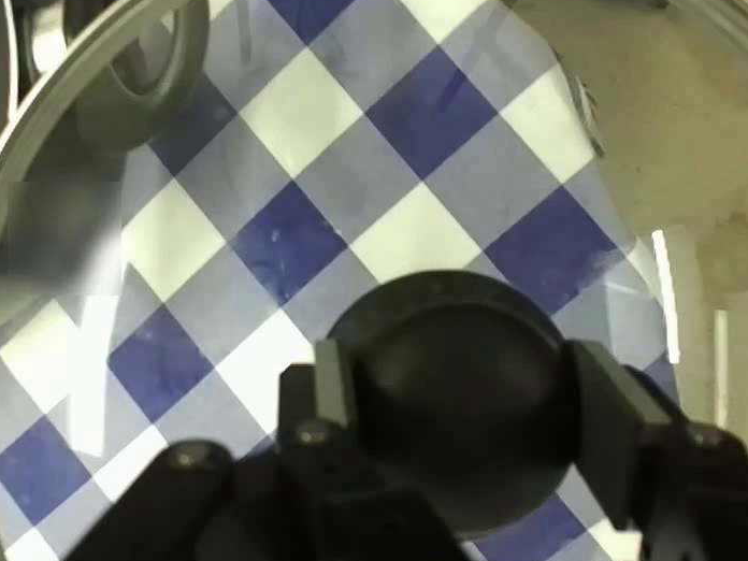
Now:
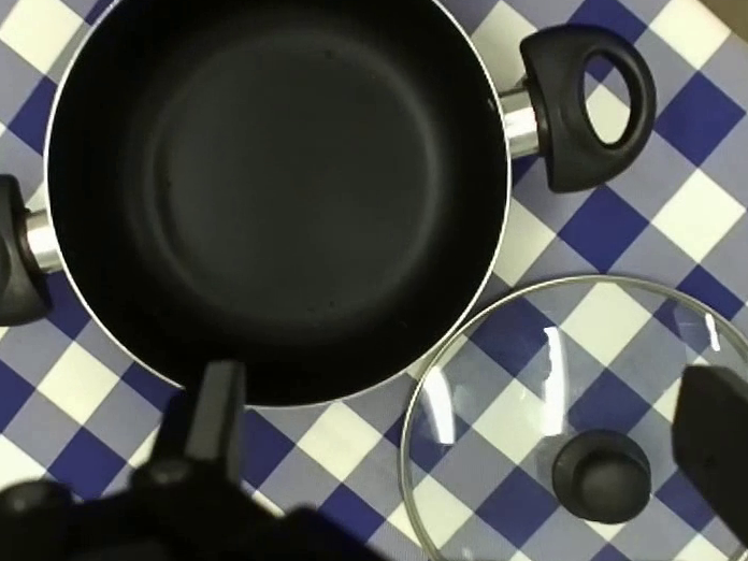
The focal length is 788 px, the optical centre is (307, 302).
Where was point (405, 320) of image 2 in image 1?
out of view
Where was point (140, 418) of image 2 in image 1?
out of view
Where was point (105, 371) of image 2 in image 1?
out of view
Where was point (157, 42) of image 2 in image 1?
out of view
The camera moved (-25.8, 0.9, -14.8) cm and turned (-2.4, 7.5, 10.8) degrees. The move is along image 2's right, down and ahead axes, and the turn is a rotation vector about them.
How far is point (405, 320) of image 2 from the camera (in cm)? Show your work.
Same point in image 1: out of view, so can't triangulate
Depth ≈ 48.4 cm
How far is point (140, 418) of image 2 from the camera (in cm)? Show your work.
Same point in image 1: out of view, so can't triangulate
Depth ≈ 54.7 cm
